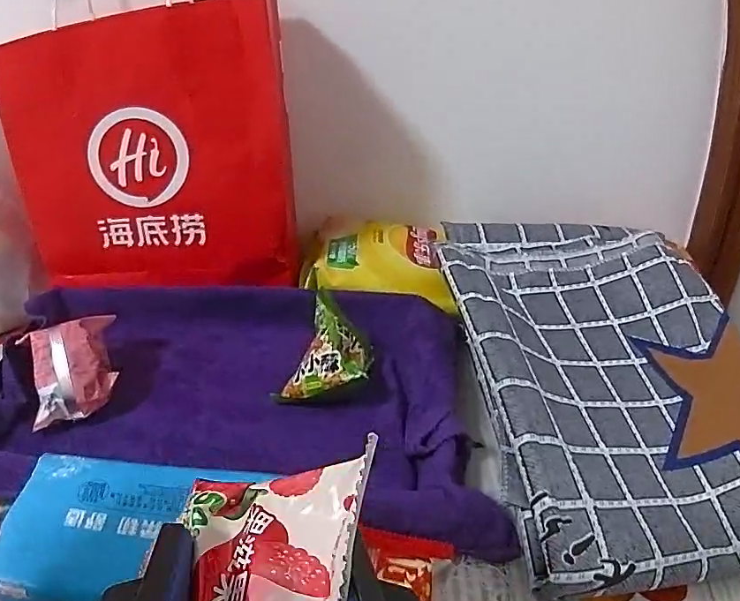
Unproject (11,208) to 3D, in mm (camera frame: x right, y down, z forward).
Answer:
(-333, -103, 436)

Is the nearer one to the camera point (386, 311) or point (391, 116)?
point (386, 311)

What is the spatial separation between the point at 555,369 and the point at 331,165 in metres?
0.28

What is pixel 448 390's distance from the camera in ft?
1.13

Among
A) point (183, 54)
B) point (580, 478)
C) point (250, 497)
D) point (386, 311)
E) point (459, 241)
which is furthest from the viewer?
point (459, 241)

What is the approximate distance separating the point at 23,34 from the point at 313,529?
0.53m

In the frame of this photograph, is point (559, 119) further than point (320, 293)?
Yes

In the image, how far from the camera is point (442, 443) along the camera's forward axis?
305mm

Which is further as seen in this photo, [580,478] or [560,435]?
[560,435]

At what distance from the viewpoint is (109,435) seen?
335 mm

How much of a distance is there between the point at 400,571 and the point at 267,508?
17.4cm

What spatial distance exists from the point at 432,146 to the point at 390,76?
3.08 inches

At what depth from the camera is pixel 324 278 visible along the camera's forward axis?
1.507 ft

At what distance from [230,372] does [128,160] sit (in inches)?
7.34

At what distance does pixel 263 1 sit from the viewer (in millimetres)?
324

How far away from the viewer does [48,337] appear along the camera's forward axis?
0.33 meters

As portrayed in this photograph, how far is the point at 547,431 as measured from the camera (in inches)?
12.04

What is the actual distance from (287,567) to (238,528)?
0.01 metres

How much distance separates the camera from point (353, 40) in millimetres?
453

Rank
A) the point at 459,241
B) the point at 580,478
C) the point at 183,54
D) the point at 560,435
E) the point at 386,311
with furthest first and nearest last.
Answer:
the point at 459,241, the point at 386,311, the point at 183,54, the point at 560,435, the point at 580,478

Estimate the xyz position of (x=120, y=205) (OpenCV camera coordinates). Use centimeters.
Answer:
(-19.7, -8.4, 40.6)

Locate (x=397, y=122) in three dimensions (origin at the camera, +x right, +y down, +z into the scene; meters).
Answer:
(0.031, -0.169, 0.498)

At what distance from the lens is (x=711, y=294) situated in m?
0.43
